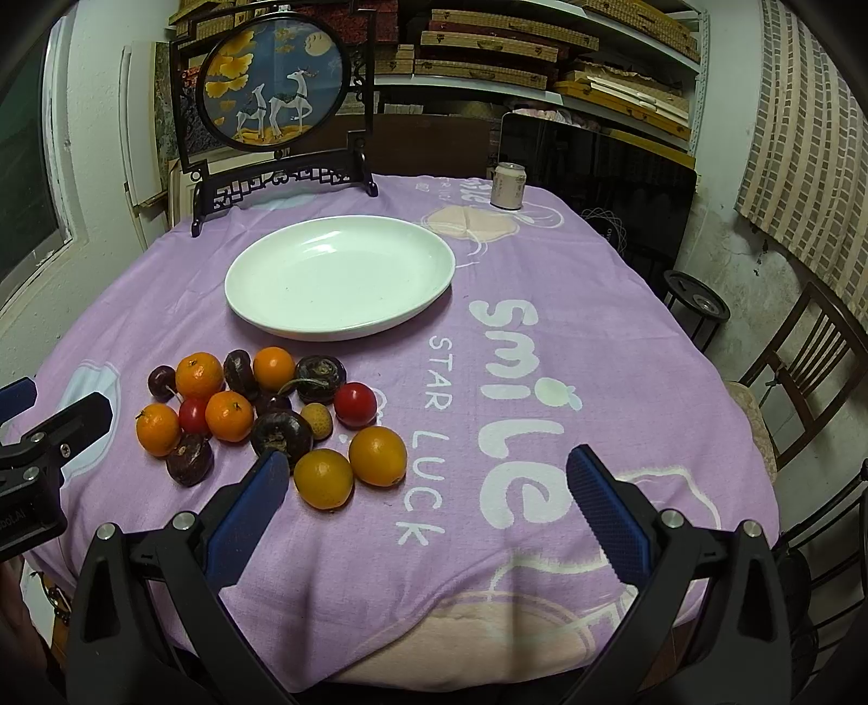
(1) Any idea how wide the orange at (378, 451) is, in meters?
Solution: 0.035
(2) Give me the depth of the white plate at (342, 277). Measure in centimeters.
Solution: 36.4
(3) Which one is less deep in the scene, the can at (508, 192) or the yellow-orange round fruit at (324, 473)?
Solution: yellow-orange round fruit
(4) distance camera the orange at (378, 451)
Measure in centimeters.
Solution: 18.8
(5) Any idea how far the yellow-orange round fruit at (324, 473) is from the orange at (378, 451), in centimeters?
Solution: 3.5
